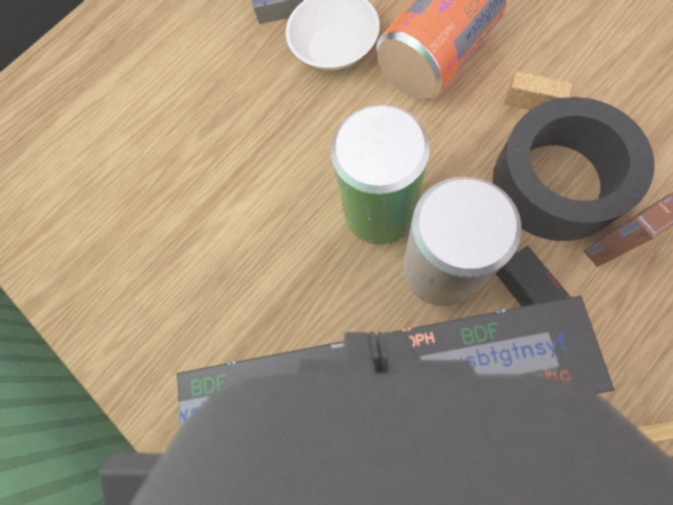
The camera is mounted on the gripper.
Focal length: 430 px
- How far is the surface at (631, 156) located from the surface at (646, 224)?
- approx. 7.9 centimeters
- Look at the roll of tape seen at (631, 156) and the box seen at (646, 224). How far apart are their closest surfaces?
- approx. 0.6 centimeters
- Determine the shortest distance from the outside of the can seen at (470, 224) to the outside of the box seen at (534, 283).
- approx. 1.1 centimeters
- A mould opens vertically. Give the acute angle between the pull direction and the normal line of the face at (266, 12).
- approx. 90 degrees
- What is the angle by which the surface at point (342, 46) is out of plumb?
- approx. 90 degrees
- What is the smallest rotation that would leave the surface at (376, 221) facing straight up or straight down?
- approx. 90 degrees
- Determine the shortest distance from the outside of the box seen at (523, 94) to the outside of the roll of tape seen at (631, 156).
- approx. 1.3 centimeters
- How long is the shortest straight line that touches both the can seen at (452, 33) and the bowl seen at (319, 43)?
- approx. 1.0 centimeters
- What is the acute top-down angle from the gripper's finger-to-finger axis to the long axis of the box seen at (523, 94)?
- approx. 19 degrees
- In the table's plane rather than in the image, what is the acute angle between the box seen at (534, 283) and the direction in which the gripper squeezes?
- approx. 57 degrees
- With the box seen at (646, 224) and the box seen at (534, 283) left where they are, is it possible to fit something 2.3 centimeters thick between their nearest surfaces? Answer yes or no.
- yes
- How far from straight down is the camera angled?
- approx. 17 degrees
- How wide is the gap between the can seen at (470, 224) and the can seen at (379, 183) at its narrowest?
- approx. 1.1 centimeters
